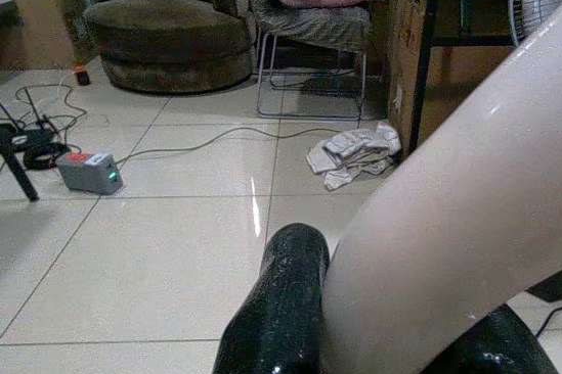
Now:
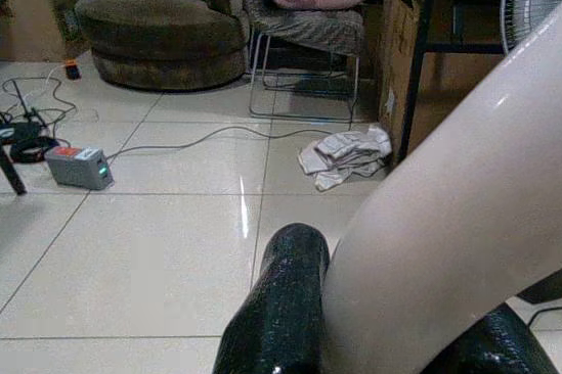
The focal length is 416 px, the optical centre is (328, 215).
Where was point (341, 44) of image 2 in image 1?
[348, 41]
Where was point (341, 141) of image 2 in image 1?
[349, 139]
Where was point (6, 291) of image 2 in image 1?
[20, 297]
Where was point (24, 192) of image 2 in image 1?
[36, 199]
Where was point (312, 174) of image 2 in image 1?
[321, 173]
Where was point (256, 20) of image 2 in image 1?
[261, 20]
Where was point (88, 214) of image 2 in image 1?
[99, 218]
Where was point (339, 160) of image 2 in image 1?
[348, 159]
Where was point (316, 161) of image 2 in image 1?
[325, 160]
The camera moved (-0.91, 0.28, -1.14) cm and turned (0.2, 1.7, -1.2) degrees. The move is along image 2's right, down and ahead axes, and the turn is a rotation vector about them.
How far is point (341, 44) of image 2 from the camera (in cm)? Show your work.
In image 1: (348, 41)
Lens distortion: small
Corrected for the turn = (348, 41) rotated by (-0.2, -1.7, 1.2) degrees = (339, 43)
Parallax in x = 339 - 341 = -2 px, too small to triangulate
Depth by eye ~ 147.8 cm
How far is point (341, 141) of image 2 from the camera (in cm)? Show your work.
In image 1: (349, 139)
Lens distortion: small
Corrected for the turn = (349, 139) rotated by (-0.2, -1.7, 1.2) degrees = (338, 141)
Parallax in x = 338 - 341 = -3 px, too small to triangulate
Depth by eye ~ 134.5 cm
